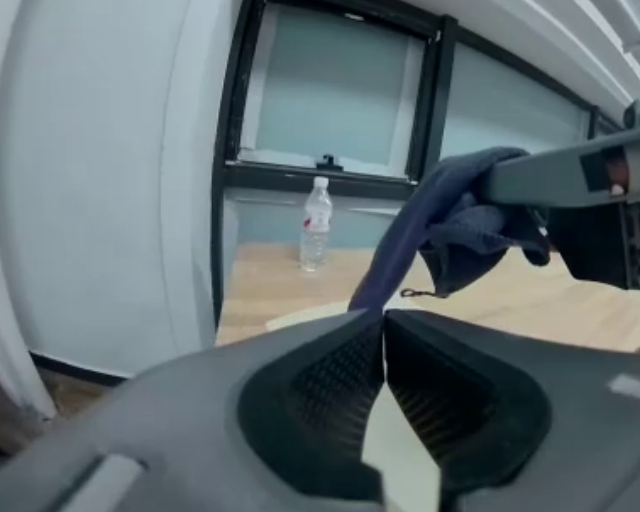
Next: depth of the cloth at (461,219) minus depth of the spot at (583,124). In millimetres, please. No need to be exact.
-1097 millimetres
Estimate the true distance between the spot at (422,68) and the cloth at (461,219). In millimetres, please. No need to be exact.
1252 millimetres
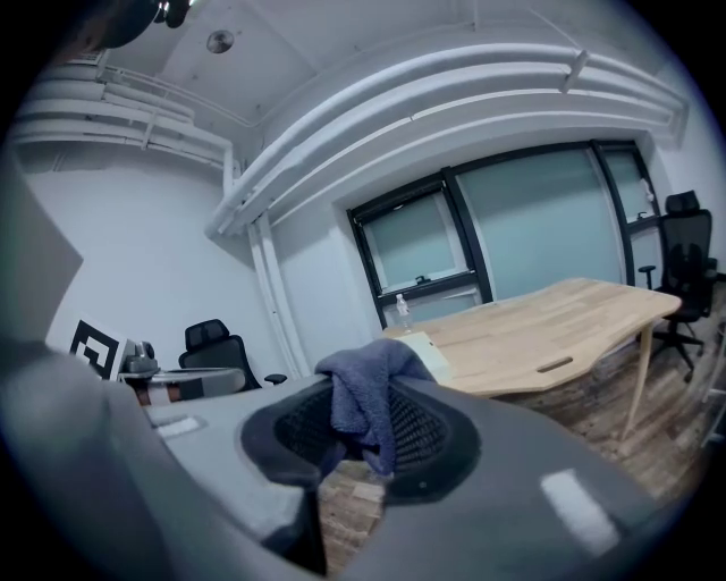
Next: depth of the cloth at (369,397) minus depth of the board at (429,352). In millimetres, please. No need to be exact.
-482 millimetres
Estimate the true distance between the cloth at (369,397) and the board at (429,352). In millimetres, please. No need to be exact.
558 millimetres
